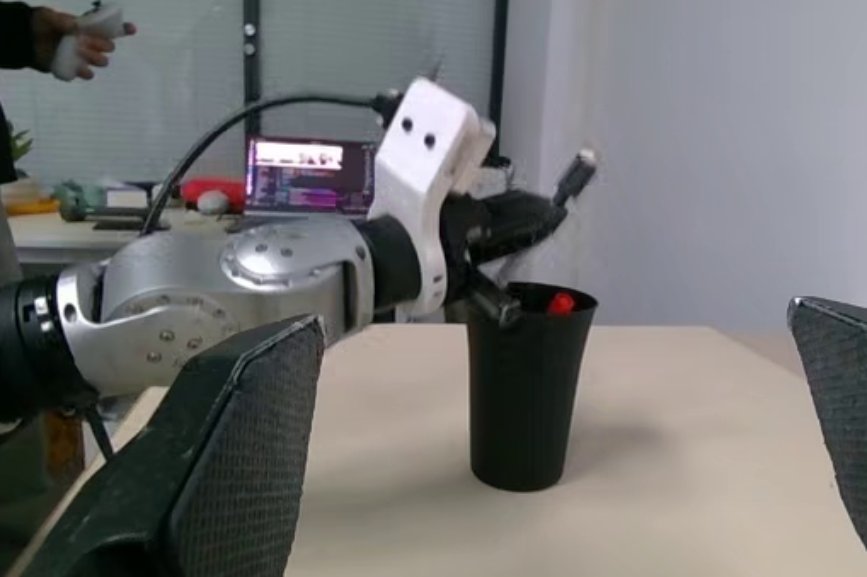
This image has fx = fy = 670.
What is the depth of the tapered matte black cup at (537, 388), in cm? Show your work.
Real span: about 6.4 cm
Edge pixels: (470, 375), (574, 396)
Span in the image = sqrt((574 - 470)^2 + (396 - 375)^2) = 106 px
Distance from the camera = focal length * real span / span in the image = 670 * 6.4 / 106 = 40.5 cm
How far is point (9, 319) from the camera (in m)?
0.265
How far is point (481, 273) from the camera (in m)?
0.364
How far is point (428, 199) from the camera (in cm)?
31.2
